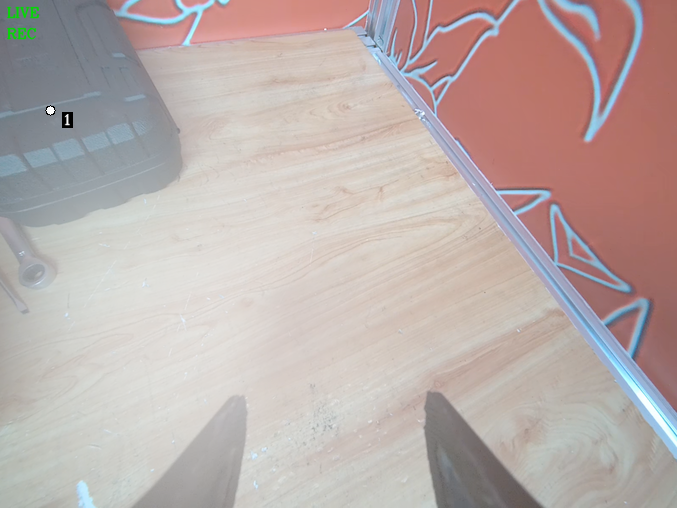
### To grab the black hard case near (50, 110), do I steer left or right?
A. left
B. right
A.

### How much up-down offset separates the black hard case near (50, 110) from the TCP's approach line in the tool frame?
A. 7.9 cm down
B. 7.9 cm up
B.

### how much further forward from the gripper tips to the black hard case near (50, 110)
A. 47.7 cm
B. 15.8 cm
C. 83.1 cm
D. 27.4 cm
B.

